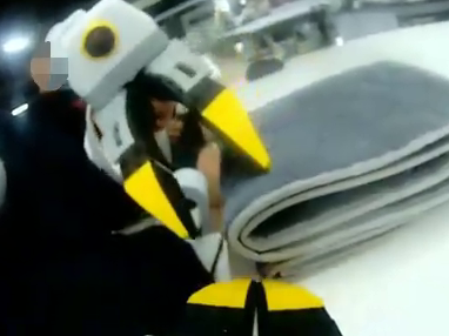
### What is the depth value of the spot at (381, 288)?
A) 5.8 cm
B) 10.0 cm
B)

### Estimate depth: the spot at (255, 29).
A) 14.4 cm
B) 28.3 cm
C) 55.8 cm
C)

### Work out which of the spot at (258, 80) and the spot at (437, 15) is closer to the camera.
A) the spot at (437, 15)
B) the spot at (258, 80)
B)

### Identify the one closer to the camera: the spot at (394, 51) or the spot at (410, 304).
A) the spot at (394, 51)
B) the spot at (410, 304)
B)

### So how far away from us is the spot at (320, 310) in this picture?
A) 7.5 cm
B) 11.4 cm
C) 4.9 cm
A)

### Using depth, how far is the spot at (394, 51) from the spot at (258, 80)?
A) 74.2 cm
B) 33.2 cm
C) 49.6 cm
B)

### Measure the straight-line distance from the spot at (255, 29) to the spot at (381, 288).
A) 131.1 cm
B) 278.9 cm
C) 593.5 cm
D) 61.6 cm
D)

